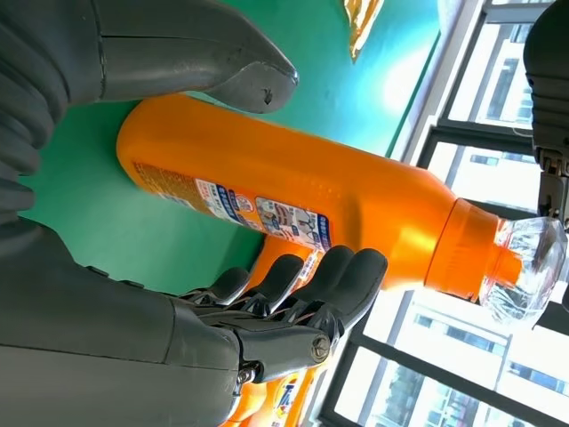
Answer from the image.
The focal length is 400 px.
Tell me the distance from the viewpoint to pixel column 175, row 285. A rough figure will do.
The camera is 38 centimeters from pixel column 175, row 285.
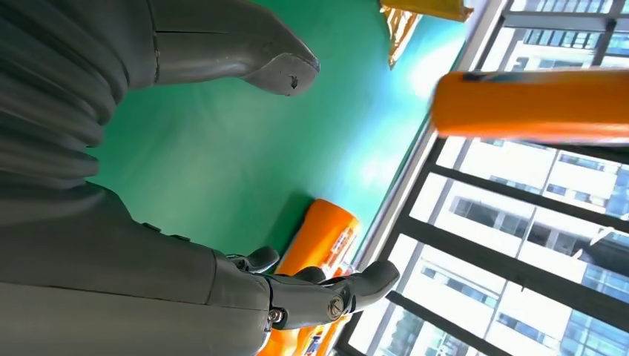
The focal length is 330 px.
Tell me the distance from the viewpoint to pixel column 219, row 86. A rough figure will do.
The camera is 30 centimeters from pixel column 219, row 86.
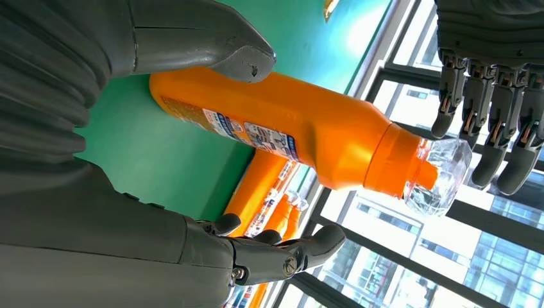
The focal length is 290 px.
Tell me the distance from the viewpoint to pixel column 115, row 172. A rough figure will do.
The camera is 29 centimeters from pixel column 115, row 172.
